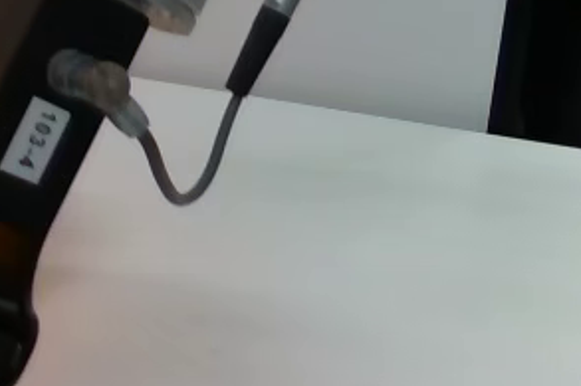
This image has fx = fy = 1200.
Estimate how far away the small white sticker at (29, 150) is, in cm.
25.5
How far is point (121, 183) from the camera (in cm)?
64.3
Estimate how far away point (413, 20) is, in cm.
84.2
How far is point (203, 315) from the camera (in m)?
0.505
